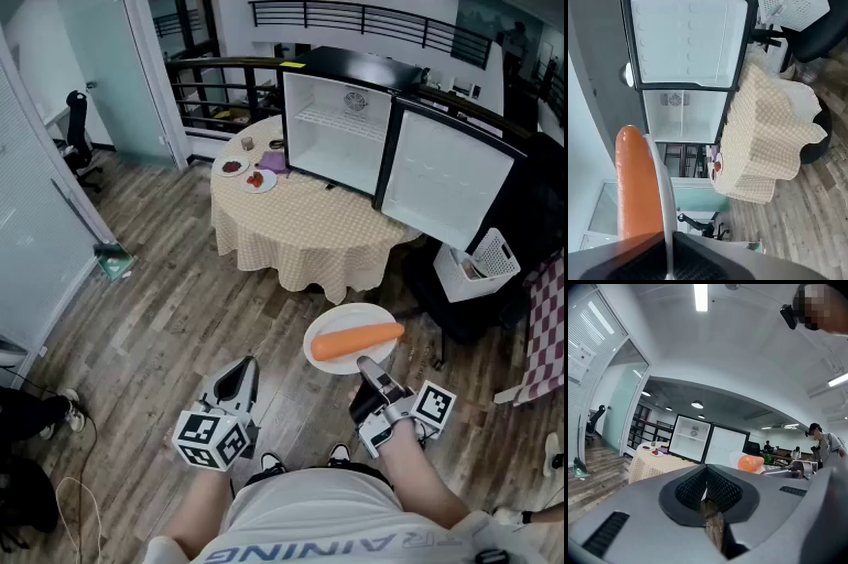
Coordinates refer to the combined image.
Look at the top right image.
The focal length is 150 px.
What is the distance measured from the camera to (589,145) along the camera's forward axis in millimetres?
1628

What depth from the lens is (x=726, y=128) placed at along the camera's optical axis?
2.649 feet

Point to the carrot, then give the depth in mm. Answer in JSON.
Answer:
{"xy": [637, 185], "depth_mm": 102}

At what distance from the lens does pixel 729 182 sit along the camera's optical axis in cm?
72.1

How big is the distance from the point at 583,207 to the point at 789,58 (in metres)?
2.973

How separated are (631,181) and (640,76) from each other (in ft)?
1.754

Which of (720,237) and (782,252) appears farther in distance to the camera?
(720,237)

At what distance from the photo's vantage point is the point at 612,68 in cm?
293.1

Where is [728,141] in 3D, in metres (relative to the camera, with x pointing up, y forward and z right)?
(-0.009, 0.772, 0.105)

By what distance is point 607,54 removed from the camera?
2647mm

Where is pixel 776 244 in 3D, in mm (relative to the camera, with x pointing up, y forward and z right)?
(-950, 1174, 709)

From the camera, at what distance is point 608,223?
1.718 meters

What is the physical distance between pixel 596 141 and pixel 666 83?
1679 mm

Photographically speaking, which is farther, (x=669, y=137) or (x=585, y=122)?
(x=585, y=122)

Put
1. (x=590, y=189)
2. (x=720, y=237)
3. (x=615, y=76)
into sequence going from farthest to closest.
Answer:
(x=615, y=76) → (x=720, y=237) → (x=590, y=189)

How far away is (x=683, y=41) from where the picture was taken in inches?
17.81

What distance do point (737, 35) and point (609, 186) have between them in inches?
95.49

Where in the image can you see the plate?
(669, 209)

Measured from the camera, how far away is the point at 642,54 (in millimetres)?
459
